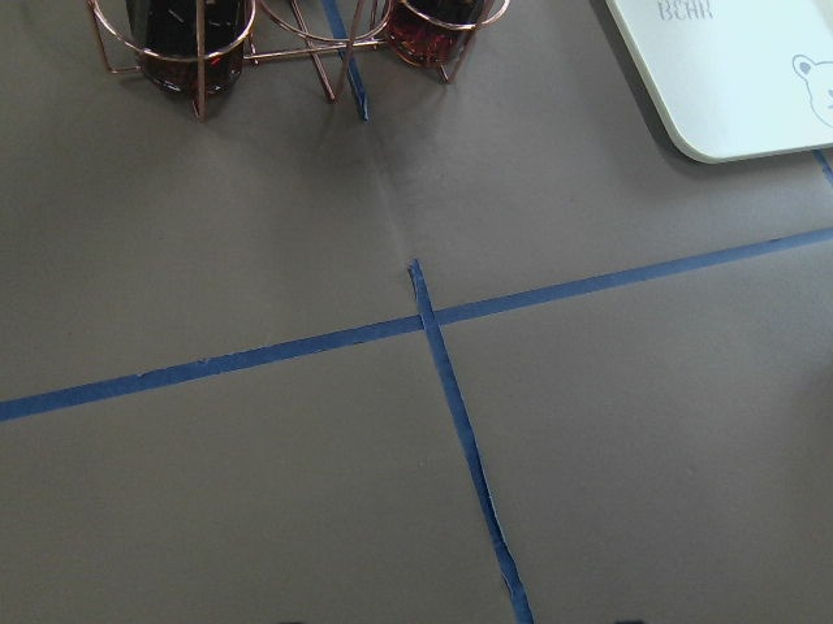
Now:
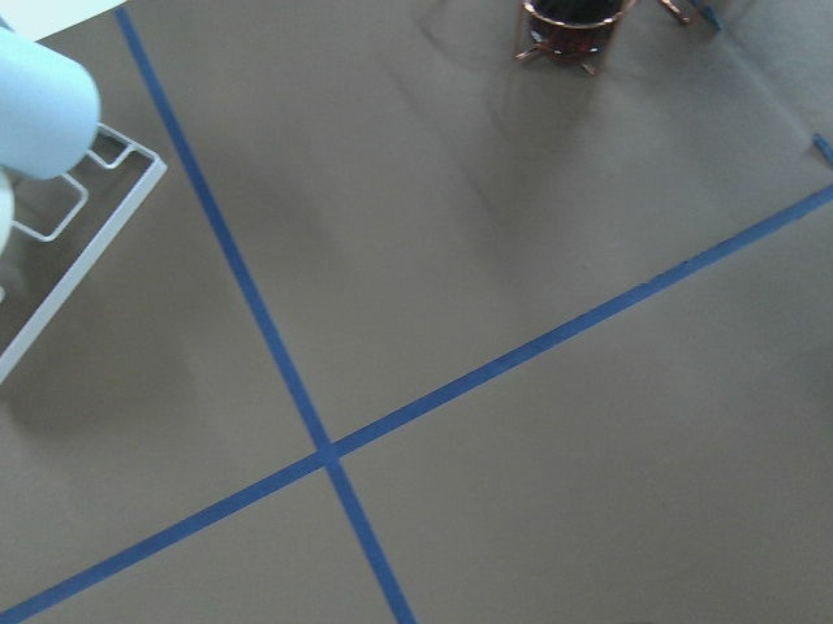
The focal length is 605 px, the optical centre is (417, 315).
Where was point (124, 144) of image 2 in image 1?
out of view
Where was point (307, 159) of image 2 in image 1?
out of view
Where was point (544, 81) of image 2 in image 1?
[139, 107]
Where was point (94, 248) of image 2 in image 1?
out of view
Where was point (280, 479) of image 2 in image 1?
out of view
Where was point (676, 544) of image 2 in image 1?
out of view
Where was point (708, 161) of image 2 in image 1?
[284, 254]
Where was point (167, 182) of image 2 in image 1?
out of view
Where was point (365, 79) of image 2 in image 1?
out of view
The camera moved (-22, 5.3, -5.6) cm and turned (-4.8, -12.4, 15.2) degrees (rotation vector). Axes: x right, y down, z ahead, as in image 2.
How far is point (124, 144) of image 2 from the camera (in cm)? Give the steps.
In image 1: out of view, so can't triangulate
Estimated depth ≈ 46.2 cm
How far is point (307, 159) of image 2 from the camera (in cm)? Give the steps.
In image 1: out of view, so can't triangulate
Estimated depth ≈ 44.9 cm
